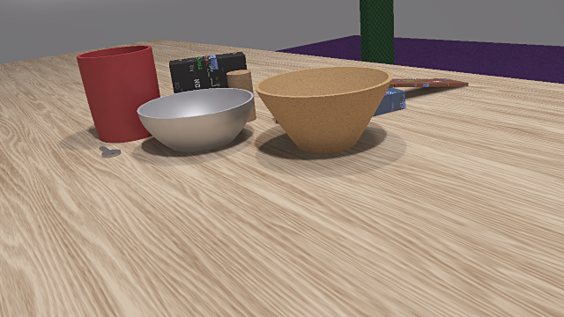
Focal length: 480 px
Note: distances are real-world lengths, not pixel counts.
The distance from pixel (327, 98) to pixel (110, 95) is 30.7 cm.
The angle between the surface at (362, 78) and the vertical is 27°.
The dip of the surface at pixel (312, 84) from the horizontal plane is 62°.
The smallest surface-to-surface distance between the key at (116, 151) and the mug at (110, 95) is 1.9 cm.
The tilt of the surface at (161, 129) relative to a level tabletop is 71°.
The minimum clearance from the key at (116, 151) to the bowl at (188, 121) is 4.5 cm.
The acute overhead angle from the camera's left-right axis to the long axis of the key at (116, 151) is 37°.
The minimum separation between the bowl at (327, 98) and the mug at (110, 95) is 17.0 cm.
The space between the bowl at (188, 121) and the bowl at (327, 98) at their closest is 2.4 cm.
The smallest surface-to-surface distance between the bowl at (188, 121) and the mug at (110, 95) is 1.2 cm.
